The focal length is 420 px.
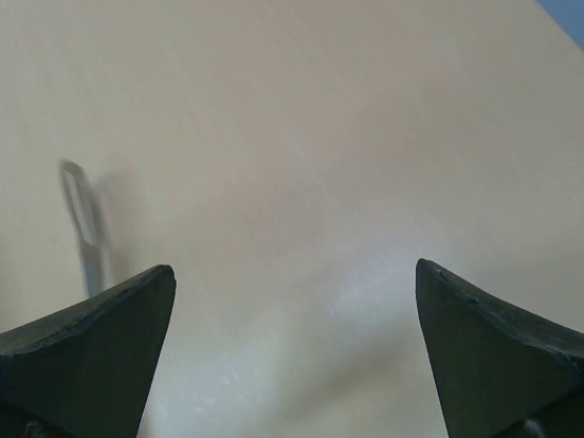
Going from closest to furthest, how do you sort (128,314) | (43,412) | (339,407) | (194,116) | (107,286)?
(43,412) → (128,314) → (339,407) → (107,286) → (194,116)

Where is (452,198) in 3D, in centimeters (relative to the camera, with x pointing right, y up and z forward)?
(9.6, 1.2, 24.6)

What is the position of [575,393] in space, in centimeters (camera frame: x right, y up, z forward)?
(4.2, -2.6, 5.9)

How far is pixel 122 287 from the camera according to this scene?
12.1 centimetres

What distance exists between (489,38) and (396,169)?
0.116 meters

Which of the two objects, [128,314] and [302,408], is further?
[302,408]

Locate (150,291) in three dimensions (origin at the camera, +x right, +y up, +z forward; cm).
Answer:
(-4.3, -2.2, 13.0)

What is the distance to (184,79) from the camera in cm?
30.0

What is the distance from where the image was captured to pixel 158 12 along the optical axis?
0.324m

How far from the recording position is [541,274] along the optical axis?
0.226 m

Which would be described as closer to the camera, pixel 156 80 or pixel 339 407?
pixel 339 407

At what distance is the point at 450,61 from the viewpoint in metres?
0.275

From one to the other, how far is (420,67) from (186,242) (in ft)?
0.628

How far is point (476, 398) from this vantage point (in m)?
0.095

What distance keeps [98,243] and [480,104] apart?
0.851 feet

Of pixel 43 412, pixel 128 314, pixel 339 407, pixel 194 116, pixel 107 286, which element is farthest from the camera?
pixel 194 116

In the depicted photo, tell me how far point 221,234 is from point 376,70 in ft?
0.493

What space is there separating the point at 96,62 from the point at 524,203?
31.2 cm

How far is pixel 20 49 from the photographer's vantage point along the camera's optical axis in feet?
1.091

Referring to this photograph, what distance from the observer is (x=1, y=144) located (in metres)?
0.306

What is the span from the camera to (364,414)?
21.7cm
